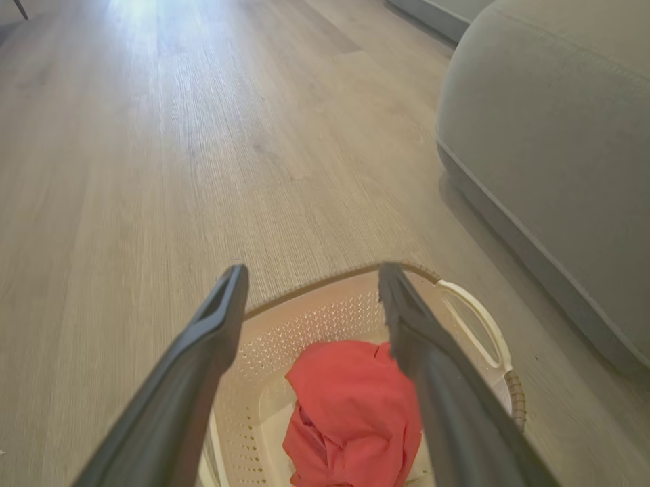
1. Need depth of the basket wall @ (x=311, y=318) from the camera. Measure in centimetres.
42.5 cm
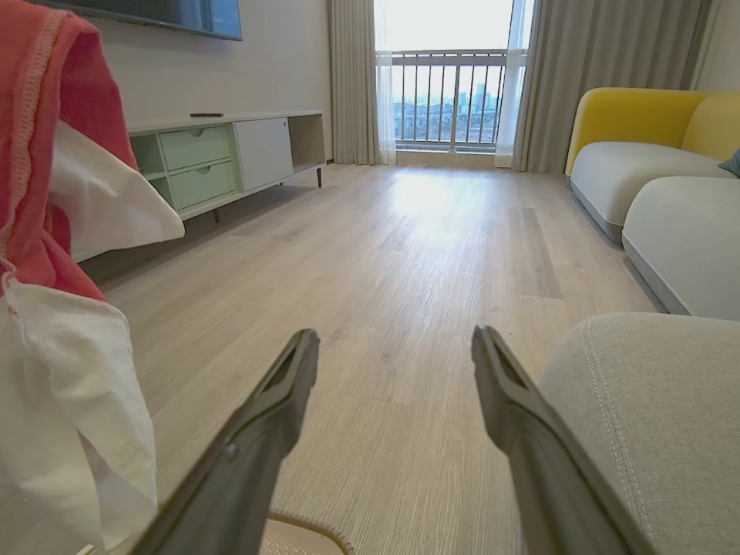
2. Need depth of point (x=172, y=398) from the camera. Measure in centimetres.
86.0 cm
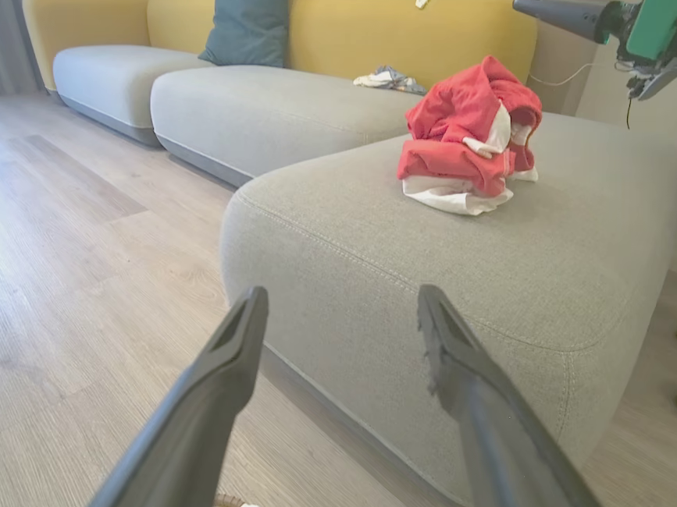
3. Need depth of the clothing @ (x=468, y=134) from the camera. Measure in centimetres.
45.4 cm
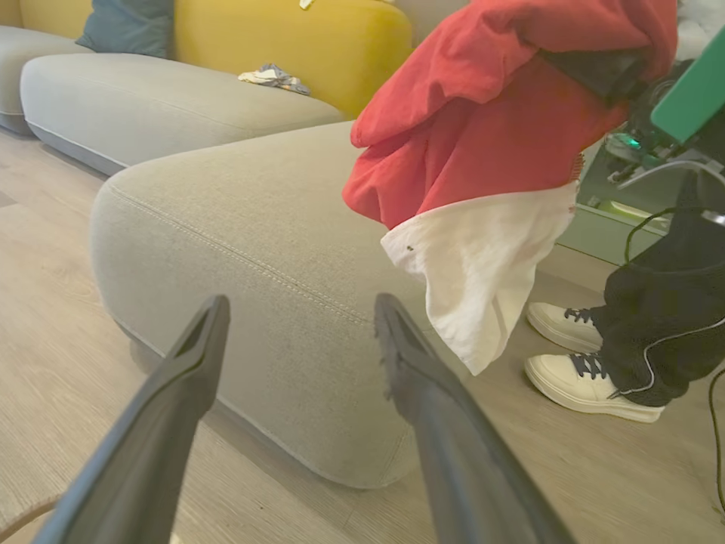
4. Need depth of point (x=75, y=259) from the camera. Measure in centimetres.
81.5 cm
